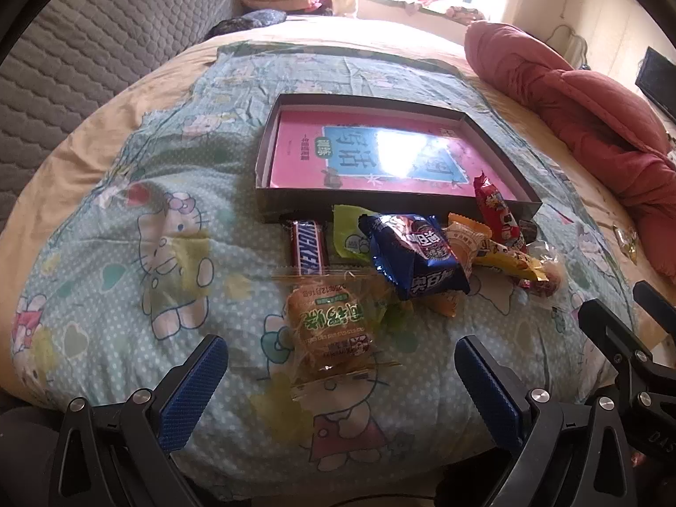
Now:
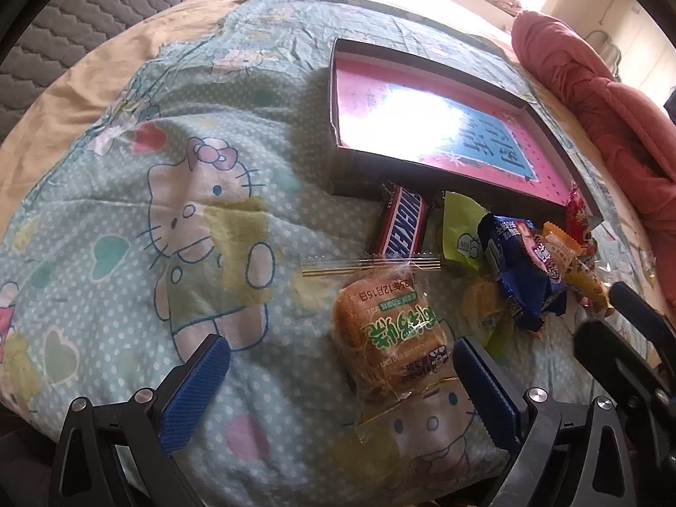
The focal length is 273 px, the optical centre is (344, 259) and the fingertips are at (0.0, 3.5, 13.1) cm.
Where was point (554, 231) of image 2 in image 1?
[458, 220]
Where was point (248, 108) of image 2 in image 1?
[209, 165]
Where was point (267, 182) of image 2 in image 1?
[212, 219]
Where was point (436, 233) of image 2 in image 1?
[334, 239]
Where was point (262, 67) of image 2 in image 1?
[219, 130]
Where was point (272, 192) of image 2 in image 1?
[214, 225]
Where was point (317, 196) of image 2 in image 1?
[246, 225]
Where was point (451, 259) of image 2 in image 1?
[345, 257]
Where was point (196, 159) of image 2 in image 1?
[168, 208]
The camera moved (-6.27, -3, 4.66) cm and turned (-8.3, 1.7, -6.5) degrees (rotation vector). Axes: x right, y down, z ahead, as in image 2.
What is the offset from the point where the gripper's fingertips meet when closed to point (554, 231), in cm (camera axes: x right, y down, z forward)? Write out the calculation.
Match in image 1: (458, 220)
Lens distortion: too large to triangulate
Estimated depth ≈ 15.6 cm
Right of the camera ≈ 15.4 cm
Down from the camera ≈ -2.0 cm
From the fingertips = (right, down, depth) - fingertips = (15.4, -2.0, 15.6) - (0.0, 3.5, 13.1) = (15.4, -5.5, 2.5) cm
Between the fingers? no
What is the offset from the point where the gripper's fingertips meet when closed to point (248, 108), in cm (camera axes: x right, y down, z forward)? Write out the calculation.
Match in image 1: (209, 165)
Lens distortion: too large to triangulate
Estimated depth ≈ 20.1 cm
Right of the camera ≈ -8.4 cm
Down from the camera ≈ -13.2 cm
From the fingertips = (right, down, depth) - fingertips = (-8.4, -13.2, 20.1) - (0.0, 3.5, 13.1) = (-8.4, -16.7, 7.0) cm
Between the fingers? no
